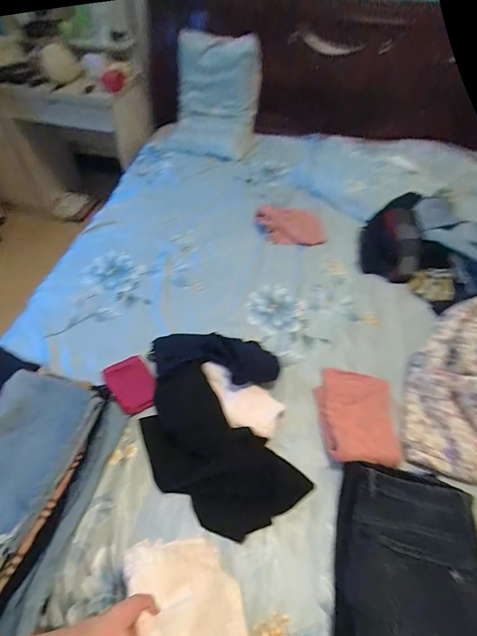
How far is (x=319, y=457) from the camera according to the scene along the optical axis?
0.82 metres

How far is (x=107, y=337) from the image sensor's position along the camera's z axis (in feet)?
3.40

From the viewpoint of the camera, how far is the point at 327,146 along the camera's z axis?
64.66 inches

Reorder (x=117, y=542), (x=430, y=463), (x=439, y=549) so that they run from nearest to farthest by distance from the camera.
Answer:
(x=439, y=549), (x=117, y=542), (x=430, y=463)

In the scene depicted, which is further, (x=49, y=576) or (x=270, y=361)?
(x=270, y=361)

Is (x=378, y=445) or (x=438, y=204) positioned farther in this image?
(x=438, y=204)

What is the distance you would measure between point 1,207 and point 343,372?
1858mm

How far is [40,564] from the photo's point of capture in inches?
25.76

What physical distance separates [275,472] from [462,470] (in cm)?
43.7

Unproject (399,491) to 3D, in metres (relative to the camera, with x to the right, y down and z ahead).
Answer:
(0.329, 0.356, 0.701)

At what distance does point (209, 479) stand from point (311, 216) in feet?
3.35

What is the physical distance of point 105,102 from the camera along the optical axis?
1.38 m

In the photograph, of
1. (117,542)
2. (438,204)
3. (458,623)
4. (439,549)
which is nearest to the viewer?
(458,623)

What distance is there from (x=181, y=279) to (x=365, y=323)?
2.058 ft

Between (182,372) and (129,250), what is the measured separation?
56.0 centimetres

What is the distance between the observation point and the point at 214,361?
93.6 cm

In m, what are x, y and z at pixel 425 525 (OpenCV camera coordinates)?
(0.363, 0.404, 0.665)

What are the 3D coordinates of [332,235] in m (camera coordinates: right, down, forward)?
(0.369, -0.322, 1.343)

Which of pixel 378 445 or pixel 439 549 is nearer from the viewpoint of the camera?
pixel 439 549

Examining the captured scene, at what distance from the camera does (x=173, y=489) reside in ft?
2.56

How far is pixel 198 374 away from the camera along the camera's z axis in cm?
93.2

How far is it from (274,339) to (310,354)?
0.387 ft

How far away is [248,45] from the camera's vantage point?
5.298 ft
